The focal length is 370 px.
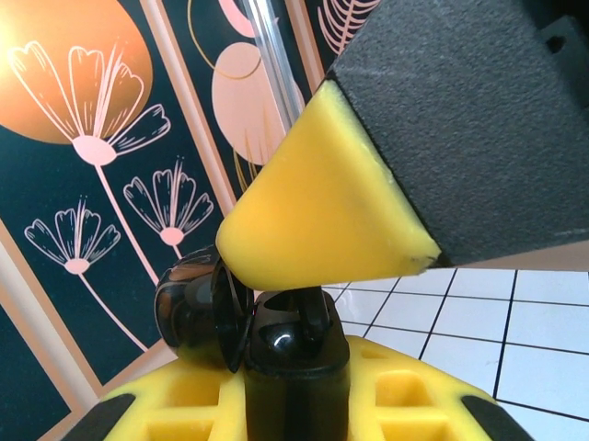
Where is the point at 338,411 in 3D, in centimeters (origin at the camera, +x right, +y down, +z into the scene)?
(0.8, 3.3, 6.3)

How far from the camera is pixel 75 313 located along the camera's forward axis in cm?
47.4

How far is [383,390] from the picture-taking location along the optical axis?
0.229ft

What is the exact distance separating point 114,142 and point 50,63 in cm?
12.1

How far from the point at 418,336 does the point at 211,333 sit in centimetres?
55.9

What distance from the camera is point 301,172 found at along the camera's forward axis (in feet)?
0.20

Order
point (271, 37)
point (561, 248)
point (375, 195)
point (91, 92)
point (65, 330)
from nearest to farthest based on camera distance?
point (375, 195)
point (65, 330)
point (91, 92)
point (561, 248)
point (271, 37)

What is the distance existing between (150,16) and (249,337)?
2.153ft

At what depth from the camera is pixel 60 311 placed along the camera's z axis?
0.46 meters

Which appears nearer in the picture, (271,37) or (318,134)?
(318,134)

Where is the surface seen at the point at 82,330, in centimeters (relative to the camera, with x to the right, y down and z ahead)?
(-27.9, 14.3, 47.9)

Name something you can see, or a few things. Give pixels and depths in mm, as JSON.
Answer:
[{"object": "black earbud", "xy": [322, 307], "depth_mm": 74}, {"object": "black charging case", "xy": [295, 368], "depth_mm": 62}, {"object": "lid", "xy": [190, 312], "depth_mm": 66}]

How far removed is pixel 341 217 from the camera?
0.06 m

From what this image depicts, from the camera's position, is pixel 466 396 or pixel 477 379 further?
pixel 477 379

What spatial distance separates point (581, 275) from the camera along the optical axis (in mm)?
573

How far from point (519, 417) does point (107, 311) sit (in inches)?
20.79

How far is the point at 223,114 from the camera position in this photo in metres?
0.69

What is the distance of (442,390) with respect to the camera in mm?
64
